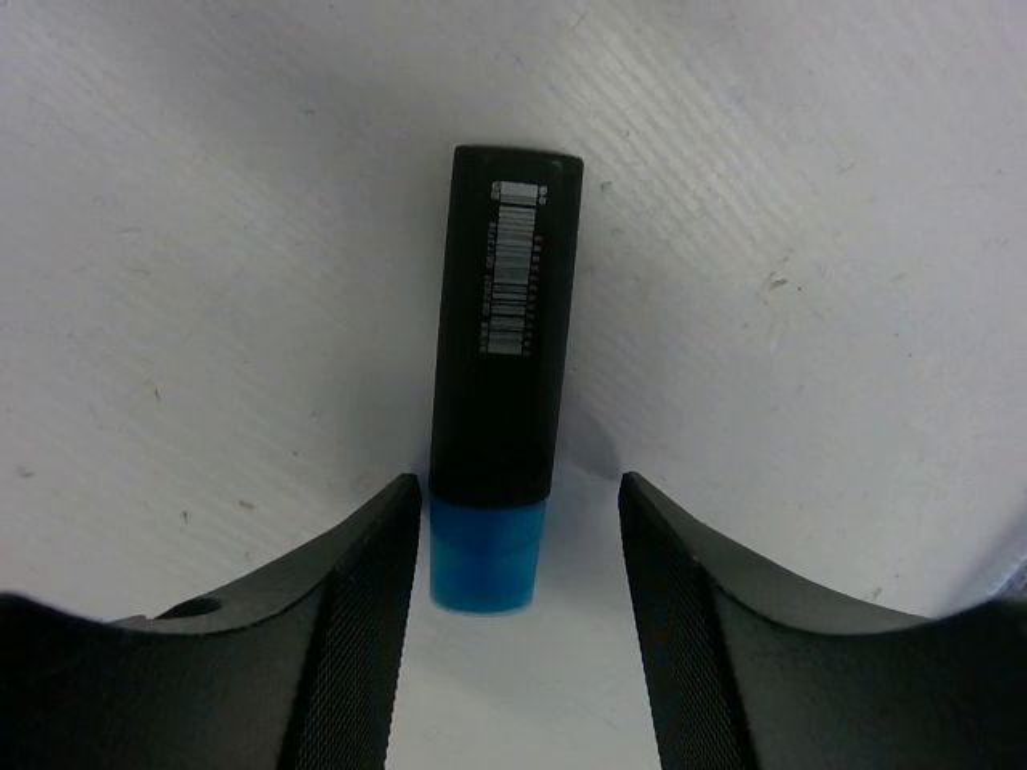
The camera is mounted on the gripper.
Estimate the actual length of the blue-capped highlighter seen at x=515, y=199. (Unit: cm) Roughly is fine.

~10 cm

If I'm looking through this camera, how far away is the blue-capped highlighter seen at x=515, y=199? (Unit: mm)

~114 mm

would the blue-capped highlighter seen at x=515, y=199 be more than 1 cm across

Yep

